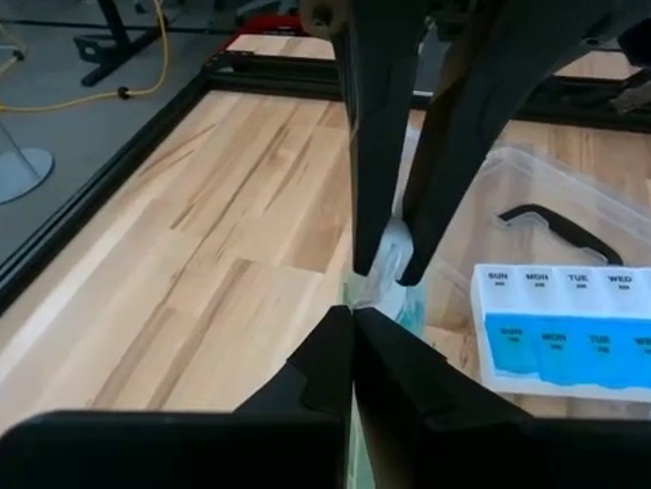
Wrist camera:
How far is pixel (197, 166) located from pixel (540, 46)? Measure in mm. 467mm
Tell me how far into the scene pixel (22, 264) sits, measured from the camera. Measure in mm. 402mm
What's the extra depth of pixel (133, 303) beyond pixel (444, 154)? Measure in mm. 282mm
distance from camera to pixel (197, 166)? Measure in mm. 516mm
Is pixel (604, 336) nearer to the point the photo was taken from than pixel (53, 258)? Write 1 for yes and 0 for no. 1
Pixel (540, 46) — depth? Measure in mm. 96mm
